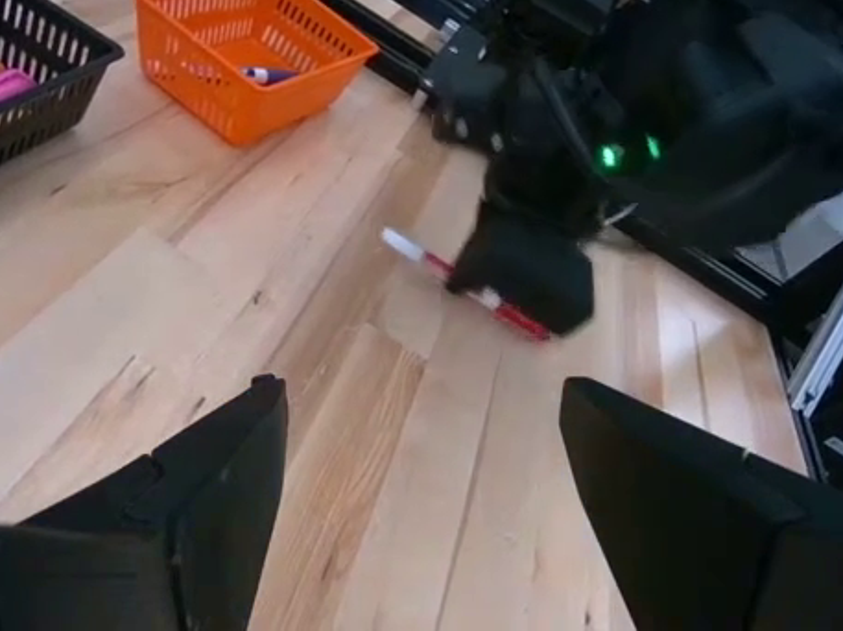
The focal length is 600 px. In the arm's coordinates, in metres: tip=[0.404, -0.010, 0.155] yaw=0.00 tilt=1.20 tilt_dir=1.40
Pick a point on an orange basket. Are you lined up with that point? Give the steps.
Orange basket: at (227, 21)
Going straight down, the gripper lands: below the picture
Offset right in the picture ~ -0.088 m
Offset up in the picture ~ 0.412 m
Picture right, in the arm's axes = (cos(yaw), sin(yaw)) = (cos(0.00), sin(0.00)) = (1.000, 0.000)
Picture up, in the arm's axes = (-sin(yaw), cos(yaw)) = (0.000, 1.000)
Move = offset right * picture right + offset up * picture up = -0.088 * (1.000, 0.000) + 0.412 * (0.000, 1.000) = (-0.088, 0.412) m
Target = tip + move = (0.404, -0.010) + (-0.088, 0.412) = (0.316, 0.402) m
Distance to move = sqrt((-0.088)**2 + 0.412**2) = 0.421 m
Lined up (within 0.02 m)? 0.421 >= 0.02, so no
